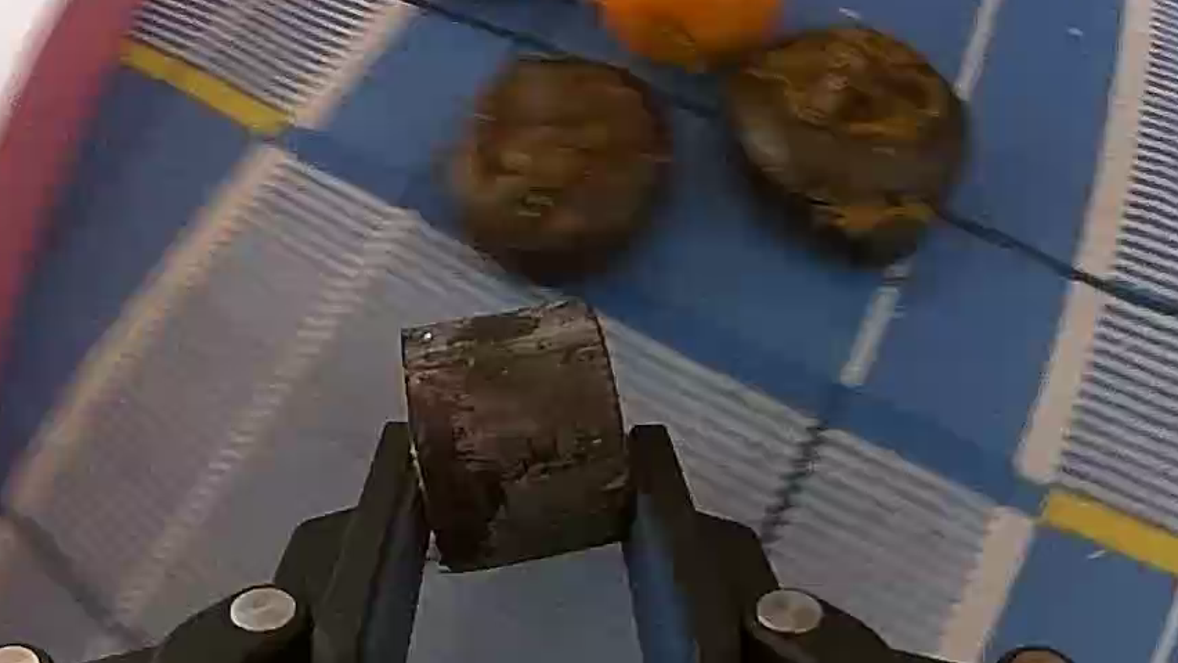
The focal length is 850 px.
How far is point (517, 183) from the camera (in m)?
0.15
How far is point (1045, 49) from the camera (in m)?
0.17
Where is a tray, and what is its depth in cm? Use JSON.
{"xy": [42, 114], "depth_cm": 18.6}
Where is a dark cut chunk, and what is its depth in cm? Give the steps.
Pixel: (515, 443)
Endpoints: (496, 315), (538, 560)
Size in pixels = sqrt((538 - 496)^2 + (560 - 315)^2) = 249 px
Real size ≈ 3.4 cm
Depth = focal length * real size / size in pixels = 850 * 3.4 / 249 = 11.6 cm
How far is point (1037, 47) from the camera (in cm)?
17.3
